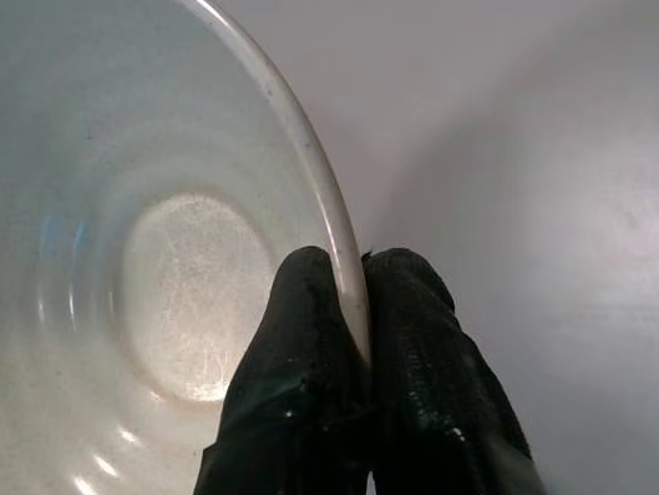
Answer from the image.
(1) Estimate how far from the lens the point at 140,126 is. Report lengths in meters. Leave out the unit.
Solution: 0.135
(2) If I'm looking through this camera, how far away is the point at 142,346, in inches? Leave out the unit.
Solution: 6.0
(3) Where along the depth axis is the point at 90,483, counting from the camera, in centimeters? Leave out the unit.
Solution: 14.7
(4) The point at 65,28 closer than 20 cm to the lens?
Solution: yes
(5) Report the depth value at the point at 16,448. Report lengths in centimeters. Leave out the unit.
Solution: 14.9
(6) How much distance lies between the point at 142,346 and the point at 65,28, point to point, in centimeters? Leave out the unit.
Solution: 8.9
